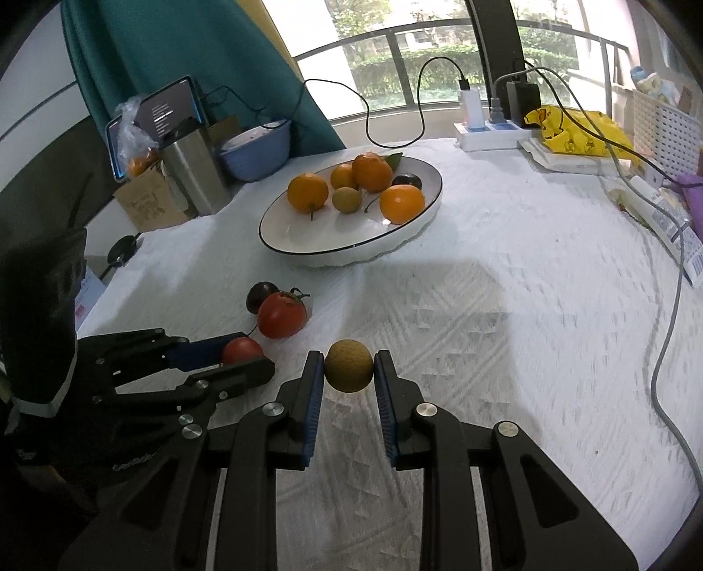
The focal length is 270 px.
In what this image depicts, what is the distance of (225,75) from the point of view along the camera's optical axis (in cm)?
41.6

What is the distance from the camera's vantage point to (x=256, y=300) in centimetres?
19.2

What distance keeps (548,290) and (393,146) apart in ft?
1.139

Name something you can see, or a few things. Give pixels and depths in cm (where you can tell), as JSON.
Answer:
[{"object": "power strip", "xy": [488, 132], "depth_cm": 28.3}, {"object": "yellow bag", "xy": [576, 132]}, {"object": "small round yellow-brown fruit", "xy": [348, 366], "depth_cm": 11.5}]

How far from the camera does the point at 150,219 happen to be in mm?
461

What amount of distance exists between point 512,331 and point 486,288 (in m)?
0.036

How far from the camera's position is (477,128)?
299mm

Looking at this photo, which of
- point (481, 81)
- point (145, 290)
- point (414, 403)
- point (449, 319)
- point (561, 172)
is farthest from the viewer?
point (481, 81)

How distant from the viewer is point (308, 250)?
9.34 inches

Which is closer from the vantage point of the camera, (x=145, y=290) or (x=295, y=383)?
(x=295, y=383)

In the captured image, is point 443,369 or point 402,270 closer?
point 443,369

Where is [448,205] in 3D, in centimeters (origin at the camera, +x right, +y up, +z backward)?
(9.4, 7.5, -23.0)

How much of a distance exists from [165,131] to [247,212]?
0.348 metres

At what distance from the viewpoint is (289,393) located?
8.8 cm

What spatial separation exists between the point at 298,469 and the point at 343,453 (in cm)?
6.2

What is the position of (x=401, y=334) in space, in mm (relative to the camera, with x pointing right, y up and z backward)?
(32, -28, -157)

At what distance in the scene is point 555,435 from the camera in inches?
3.33

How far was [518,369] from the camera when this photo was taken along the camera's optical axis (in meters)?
0.116
